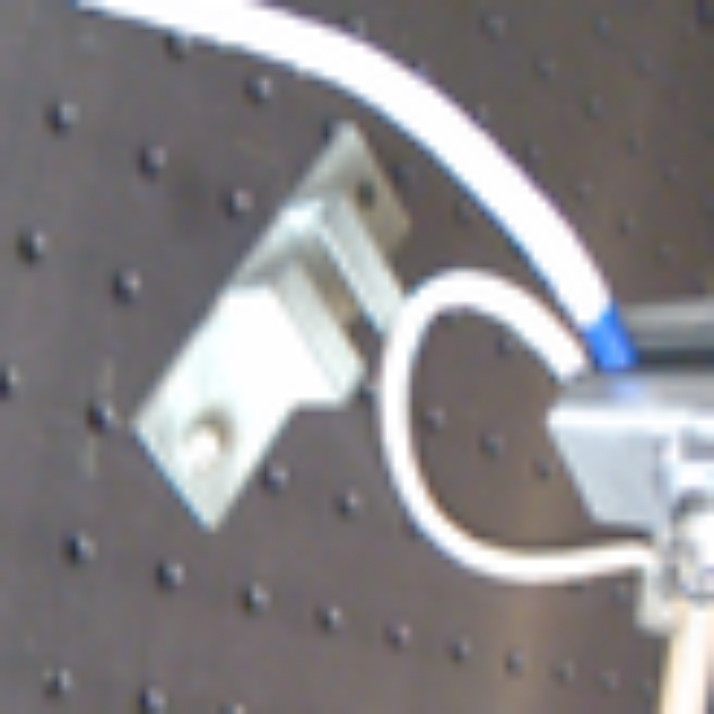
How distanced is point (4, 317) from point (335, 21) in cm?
11.2

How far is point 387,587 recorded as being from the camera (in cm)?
26.2

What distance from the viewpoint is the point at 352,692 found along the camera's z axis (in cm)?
25.5

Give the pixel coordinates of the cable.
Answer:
(161, 4)

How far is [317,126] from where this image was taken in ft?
0.82

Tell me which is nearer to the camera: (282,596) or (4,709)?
(4,709)

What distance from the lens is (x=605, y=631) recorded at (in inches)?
12.46

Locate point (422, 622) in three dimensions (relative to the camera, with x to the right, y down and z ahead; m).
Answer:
(0.020, 0.060, 0.270)

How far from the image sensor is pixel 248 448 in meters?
0.23

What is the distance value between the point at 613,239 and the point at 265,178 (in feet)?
0.46

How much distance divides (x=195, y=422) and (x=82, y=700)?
2.34 inches

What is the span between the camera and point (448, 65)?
0.28 metres

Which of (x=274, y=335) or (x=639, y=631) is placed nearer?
(x=274, y=335)

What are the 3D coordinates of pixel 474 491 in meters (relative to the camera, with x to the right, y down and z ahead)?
(0.037, 0.032, 0.282)

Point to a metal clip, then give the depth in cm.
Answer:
(265, 335), 22.7 cm

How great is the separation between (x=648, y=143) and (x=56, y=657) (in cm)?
25.1

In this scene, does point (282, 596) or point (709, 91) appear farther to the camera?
point (709, 91)

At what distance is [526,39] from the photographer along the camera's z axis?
29.7 centimetres

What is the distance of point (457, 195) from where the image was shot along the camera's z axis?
279mm
